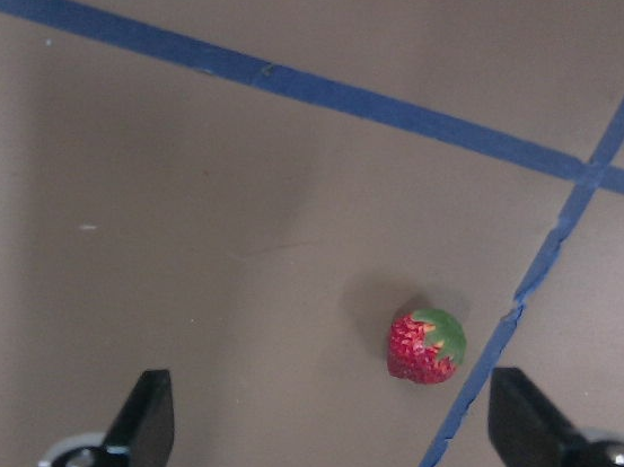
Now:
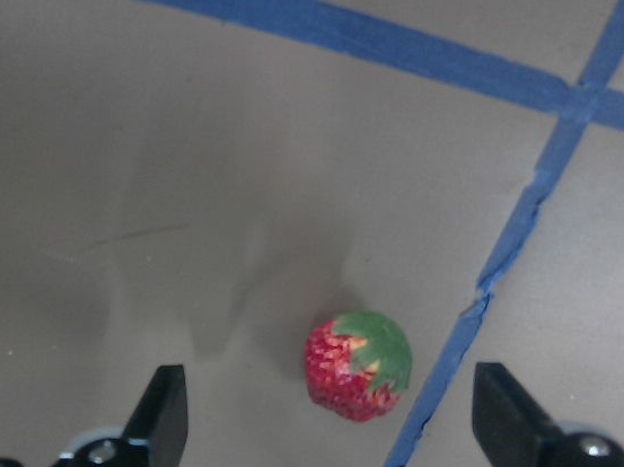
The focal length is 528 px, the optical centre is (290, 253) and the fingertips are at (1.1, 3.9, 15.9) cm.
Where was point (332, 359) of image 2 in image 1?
[411, 338]
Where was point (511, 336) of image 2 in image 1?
[538, 339]
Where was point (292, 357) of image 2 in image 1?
[377, 340]
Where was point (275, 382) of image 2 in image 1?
[363, 358]
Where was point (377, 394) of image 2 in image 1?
[441, 363]
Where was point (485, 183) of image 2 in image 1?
[522, 225]
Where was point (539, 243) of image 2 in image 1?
[561, 269]
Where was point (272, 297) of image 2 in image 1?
[369, 294]
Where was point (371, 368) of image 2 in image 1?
[438, 344]
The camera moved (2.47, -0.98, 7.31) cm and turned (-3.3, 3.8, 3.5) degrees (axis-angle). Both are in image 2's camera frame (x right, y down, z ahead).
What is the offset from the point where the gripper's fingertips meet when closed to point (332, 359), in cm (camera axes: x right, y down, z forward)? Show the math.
Match in image 1: (411, 338)
Lens distortion: small
With the camera's turn undone = (411, 338) rotated by (3.3, -3.8, -3.5) degrees = (378, 300)
Shift in y = 300 - 359 = -59 px
Pixels from centre = 300 - 253 = 47 px
Depth = (focal length · move down - pixels from centre · move ahead) / shift = (528 · (-0.98) - 47 · 7.31) / (-59) = (-517.44 - 343.57) / (-59) = -861.01 / (-59) = 14.6 cm
Right of the camera = (x - centre x) · depth / focal length = (332 - 290) · 14.6 / 528 = 1.2 cm
Down from the camera = (y - centre y) · depth / focal length = (359 - 253) · 14.6 / 528 = 2.9 cm
From the fingertips = (right, down, depth) - fingertips = (1.2, 2.9, 14.6) - (1.1, 3.9, 15.9) = (0.1, -1.0, -1.3) cm
Is that point where the fingertips would close? maybe
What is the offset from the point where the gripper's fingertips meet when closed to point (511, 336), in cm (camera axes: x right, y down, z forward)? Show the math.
Match in image 1: (538, 339)
Lens distortion: small
With the camera's turn undone = (538, 339) rotated by (3.3, -3.8, -3.5) degrees = (499, 292)
Shift in y = 292 - 336 = -44 px
Pixels from centre = 292 - 253 = 39 px
Depth = (focal length · move down - pixels from centre · move ahead) / shift = (528 · (-0.98) - 39 · 7.31) / (-44) = (-517.44 - 285.09) / (-44) = -802.53 / (-44) = 18.2 cm
Right of the camera = (x - centre x) · depth / focal length = (511 - 290) · 18.2 / 528 = 7.6 cm
Down from the camera = (y - centre y) · depth / focal length = (336 - 253) · 18.2 / 528 = 2.9 cm
From the fingertips = (right, down, depth) - fingertips = (7.6, 2.9, 18.2) - (1.1, 3.9, 15.9) = (6.5, -1.0, 2.3) cm
Is that point where the fingertips would close? no
